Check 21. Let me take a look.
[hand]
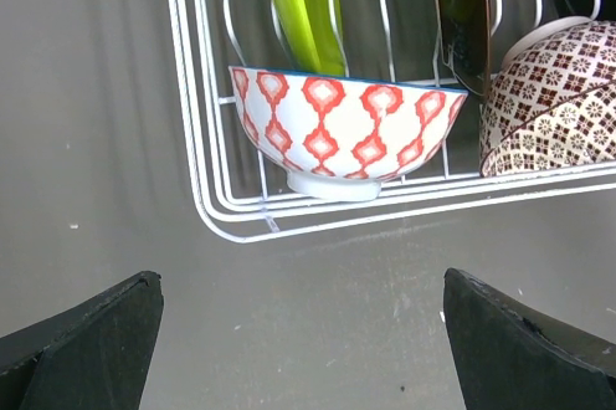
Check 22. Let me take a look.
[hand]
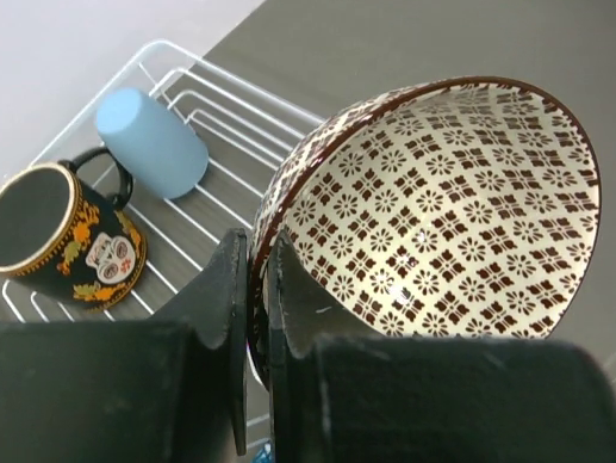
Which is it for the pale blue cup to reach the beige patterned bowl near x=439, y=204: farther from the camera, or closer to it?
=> closer
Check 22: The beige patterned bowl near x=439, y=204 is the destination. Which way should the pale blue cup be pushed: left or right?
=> right
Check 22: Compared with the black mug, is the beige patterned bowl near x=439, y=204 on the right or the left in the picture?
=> right
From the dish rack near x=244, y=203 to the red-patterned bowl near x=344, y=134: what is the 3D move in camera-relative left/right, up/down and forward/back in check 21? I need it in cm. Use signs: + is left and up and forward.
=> [-5.4, 2.5, -11.0]
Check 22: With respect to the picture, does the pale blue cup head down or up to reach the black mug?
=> down
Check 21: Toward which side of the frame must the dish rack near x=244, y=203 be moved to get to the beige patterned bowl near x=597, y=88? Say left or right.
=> right
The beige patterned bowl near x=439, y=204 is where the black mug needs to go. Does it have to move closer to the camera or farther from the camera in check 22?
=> closer
